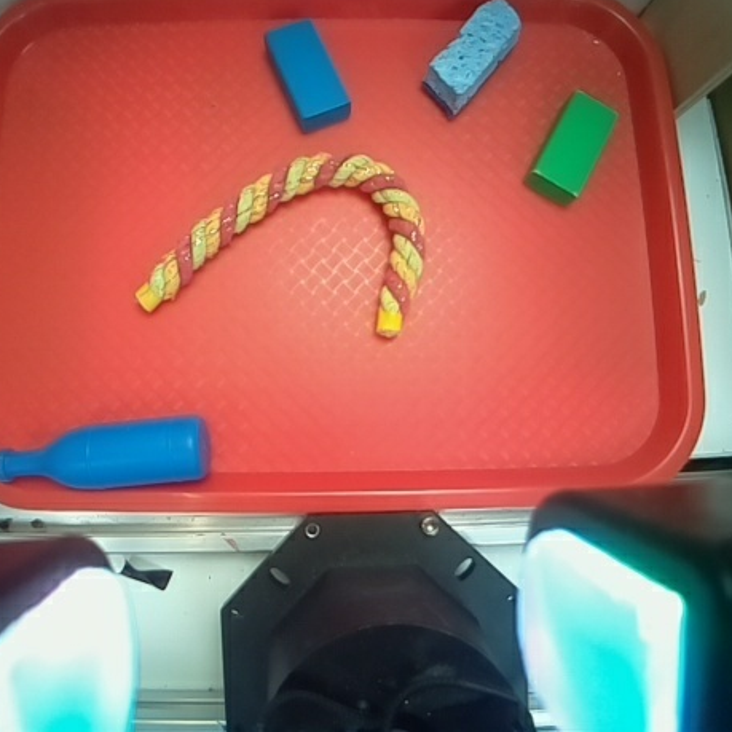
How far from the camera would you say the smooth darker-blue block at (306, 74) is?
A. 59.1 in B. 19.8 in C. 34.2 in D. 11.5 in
D

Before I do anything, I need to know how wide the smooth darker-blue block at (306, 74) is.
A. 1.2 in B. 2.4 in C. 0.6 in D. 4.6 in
A

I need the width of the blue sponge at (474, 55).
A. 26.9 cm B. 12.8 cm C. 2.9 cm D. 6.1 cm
C

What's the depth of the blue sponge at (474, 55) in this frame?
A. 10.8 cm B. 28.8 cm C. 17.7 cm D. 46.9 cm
B

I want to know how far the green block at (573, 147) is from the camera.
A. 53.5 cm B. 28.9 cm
B

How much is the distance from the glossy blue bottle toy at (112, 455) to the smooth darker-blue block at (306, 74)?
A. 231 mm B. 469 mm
A

